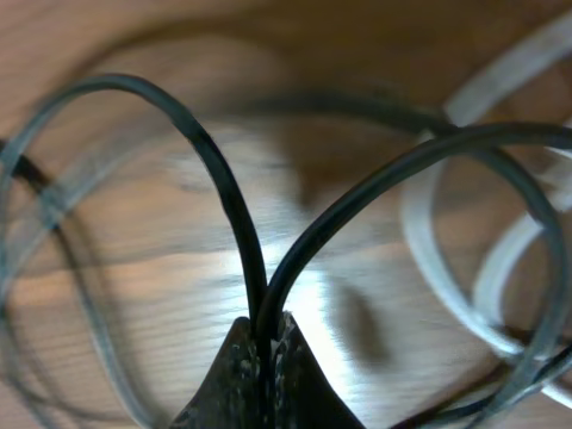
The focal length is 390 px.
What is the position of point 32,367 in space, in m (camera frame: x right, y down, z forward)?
(-0.119, 0.072, 0.171)

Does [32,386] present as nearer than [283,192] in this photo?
No

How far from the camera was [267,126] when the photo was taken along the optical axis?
0.391ft

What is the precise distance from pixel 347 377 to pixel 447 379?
3.4 cm

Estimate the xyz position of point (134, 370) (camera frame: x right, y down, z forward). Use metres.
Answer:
(-0.066, 0.067, 0.162)

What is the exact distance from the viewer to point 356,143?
0.117 m

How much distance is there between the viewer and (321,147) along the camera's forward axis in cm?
11.9

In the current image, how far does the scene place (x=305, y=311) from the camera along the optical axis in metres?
0.139

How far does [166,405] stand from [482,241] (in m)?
0.142

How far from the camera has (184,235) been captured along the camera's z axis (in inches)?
5.36

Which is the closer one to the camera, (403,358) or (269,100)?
(269,100)

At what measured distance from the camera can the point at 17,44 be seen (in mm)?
121

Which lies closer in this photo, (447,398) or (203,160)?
(203,160)

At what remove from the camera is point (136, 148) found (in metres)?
0.127

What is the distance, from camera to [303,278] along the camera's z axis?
0.441 ft

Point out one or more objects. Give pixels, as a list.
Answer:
- black cable (242, 227)
- white cable (424, 243)

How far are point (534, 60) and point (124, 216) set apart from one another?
0.133 metres

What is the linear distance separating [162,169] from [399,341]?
0.331 feet
